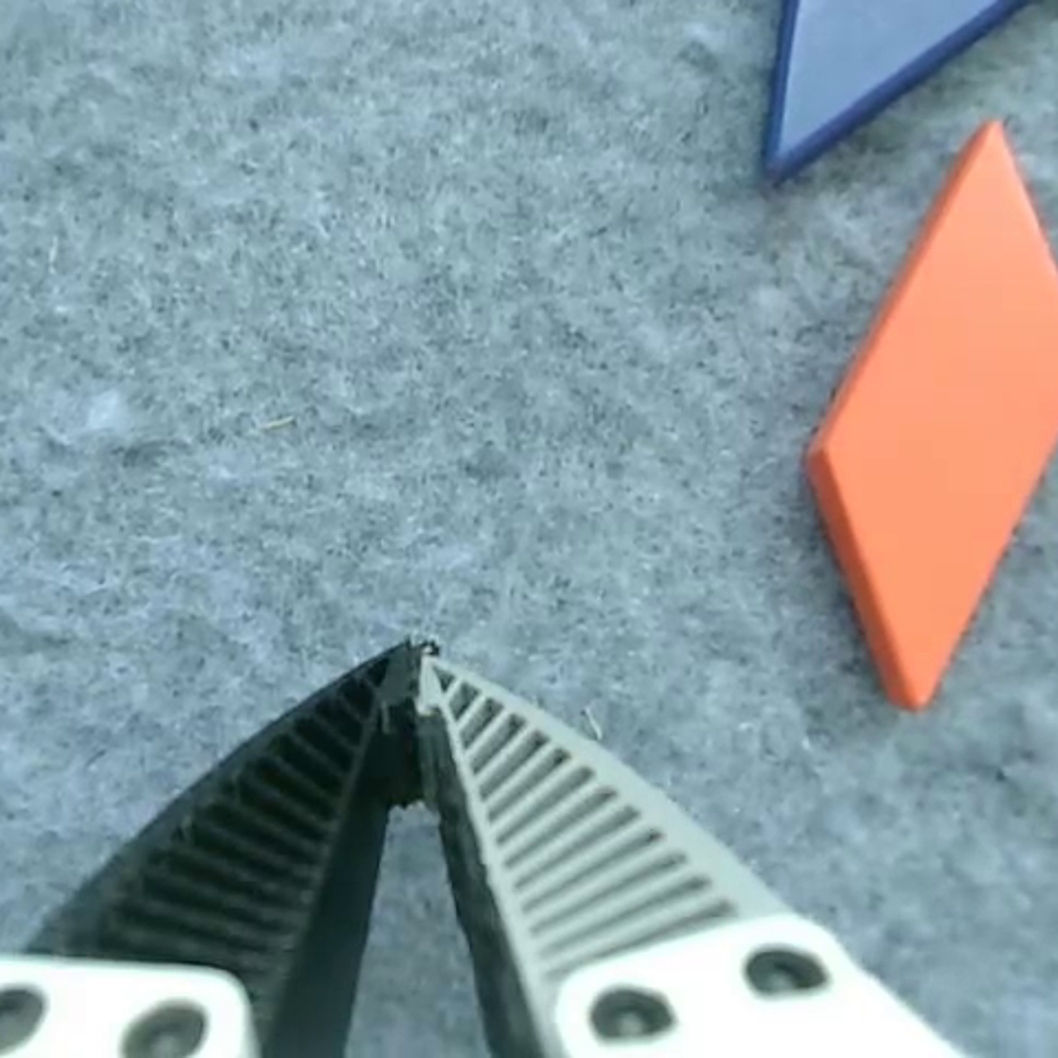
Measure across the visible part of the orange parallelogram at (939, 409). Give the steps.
Physical size ≈ 2.6 cm
Edges: (851, 366), (1048, 464)
Size in pixels = √((1048 − 851)² + (464 − 366)²) = 220 px
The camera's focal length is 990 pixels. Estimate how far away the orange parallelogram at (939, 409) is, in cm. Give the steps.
Distance from the camera = focal length × physical size ÷ size in pixels = 990 × 2.6 ÷ 220 = 11.7 cm
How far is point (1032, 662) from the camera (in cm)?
12.8
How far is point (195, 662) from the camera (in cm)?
13.5
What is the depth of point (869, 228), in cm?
13.3
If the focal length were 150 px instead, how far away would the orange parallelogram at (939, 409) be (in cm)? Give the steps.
Distance from the camera = focal length × physical size ÷ size in pixels = 150 × 2.6 ÷ 220 = 1.8 cm
